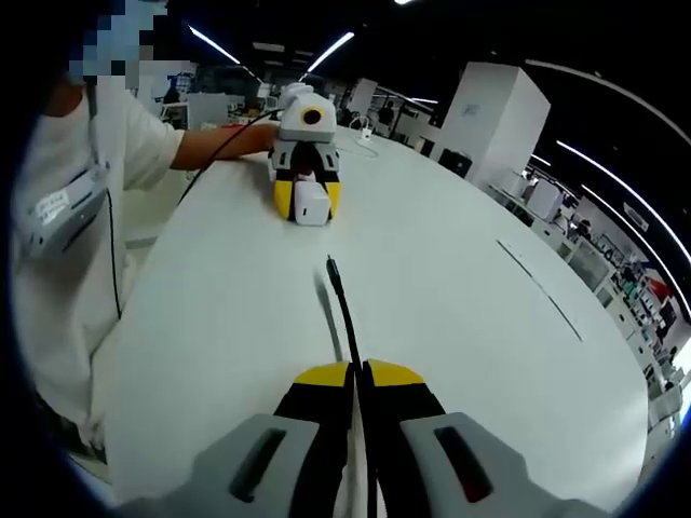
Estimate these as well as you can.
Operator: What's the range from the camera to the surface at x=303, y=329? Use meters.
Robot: About 0.146 meters.
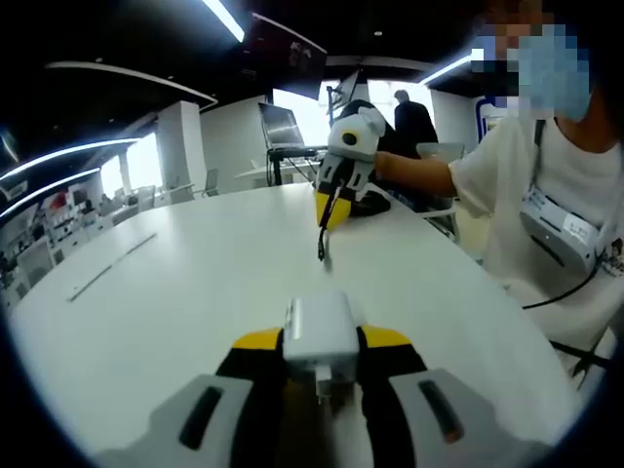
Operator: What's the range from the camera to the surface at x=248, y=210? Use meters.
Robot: About 0.483 meters.
